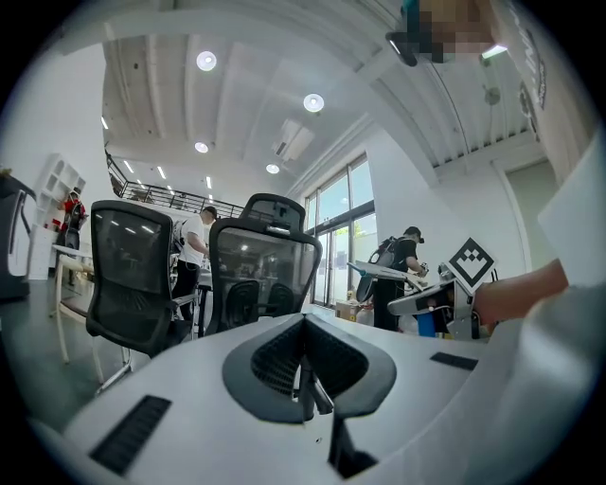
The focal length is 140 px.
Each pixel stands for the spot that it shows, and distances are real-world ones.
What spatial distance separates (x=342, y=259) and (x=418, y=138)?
10.342ft

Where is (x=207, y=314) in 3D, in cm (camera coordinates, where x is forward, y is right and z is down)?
(64.2, -51.0, 37.7)

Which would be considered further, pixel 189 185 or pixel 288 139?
pixel 189 185

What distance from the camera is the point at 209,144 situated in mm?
4035

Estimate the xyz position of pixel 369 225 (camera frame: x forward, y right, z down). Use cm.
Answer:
(326.8, 162.1, -46.2)

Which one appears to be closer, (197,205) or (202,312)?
(202,312)

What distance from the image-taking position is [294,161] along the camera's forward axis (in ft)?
15.652

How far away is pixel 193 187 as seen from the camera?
459.5cm

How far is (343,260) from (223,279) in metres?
3.612

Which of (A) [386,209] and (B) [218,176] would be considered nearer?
(A) [386,209]

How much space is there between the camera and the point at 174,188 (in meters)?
4.289

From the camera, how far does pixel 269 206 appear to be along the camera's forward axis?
0.598 metres

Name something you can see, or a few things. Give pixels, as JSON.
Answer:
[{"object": "squeegee", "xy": [383, 270]}]

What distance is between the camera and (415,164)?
151.8 centimetres

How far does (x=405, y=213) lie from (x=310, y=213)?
3845mm

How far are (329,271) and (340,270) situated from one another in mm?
436

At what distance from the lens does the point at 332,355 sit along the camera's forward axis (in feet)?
0.239

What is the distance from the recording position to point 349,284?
11.112 ft
